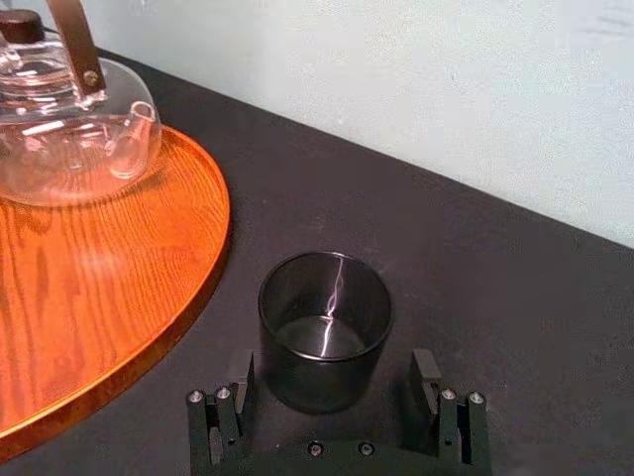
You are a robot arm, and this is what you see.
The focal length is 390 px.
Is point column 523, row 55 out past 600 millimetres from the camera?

no

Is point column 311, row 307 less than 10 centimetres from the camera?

no

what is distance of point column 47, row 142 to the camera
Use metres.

0.264 metres

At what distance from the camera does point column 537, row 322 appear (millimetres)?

254 millimetres

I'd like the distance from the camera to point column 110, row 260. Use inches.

10.7 inches

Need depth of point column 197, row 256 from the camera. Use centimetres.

27.7 centimetres

